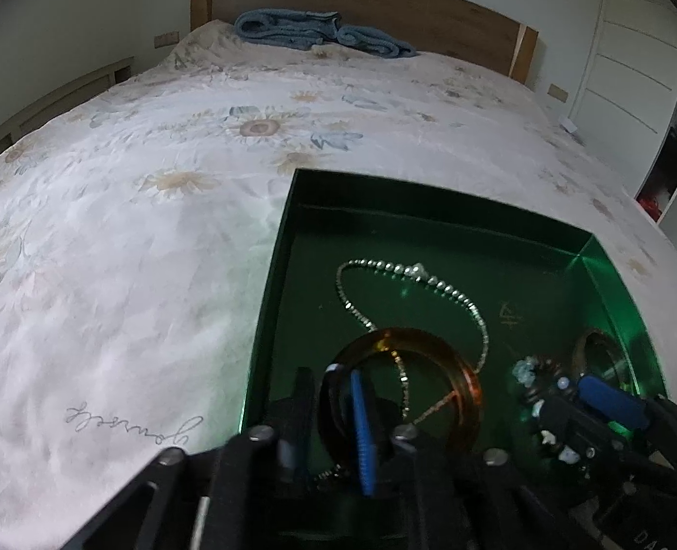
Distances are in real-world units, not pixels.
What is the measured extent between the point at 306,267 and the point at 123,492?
154 mm

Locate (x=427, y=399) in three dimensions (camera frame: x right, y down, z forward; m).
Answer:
(0.044, 0.060, 0.132)

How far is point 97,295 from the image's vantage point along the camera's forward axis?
0.486 ft

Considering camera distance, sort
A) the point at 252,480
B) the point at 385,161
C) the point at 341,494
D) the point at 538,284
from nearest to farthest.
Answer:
the point at 252,480, the point at 341,494, the point at 538,284, the point at 385,161

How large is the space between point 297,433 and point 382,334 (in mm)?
77

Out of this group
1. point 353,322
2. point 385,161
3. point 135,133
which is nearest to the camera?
point 353,322

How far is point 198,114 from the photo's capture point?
15.15 inches

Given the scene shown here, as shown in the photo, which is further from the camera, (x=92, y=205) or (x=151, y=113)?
(x=151, y=113)

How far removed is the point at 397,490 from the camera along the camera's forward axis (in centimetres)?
6.1

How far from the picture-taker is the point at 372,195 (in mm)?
219

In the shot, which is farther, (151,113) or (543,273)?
(151,113)

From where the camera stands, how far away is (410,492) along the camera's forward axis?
0.056 metres

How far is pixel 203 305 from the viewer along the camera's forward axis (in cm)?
15.4

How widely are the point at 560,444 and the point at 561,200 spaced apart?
360 millimetres

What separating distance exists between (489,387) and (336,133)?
0.324 m

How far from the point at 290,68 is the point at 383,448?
3.223 ft

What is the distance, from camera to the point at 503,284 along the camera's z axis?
0.197 m

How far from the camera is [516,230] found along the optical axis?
233 millimetres

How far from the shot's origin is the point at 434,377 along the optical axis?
140 millimetres

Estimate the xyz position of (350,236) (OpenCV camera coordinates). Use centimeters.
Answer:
(0.9, -2.7, 20.8)

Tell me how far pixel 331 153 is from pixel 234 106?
245 mm

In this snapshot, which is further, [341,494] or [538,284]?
[538,284]

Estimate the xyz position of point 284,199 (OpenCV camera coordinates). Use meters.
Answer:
(-0.042, -0.061, 0.231)
